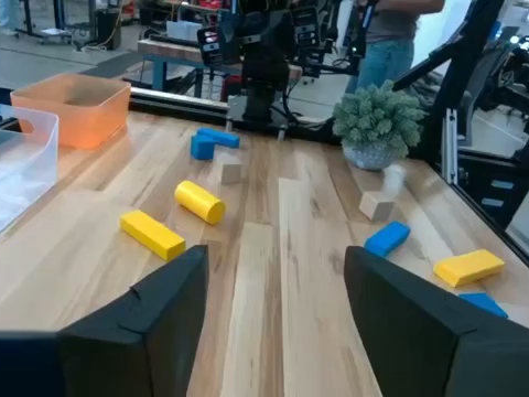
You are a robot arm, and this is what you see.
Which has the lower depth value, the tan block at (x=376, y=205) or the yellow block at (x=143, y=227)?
yellow block
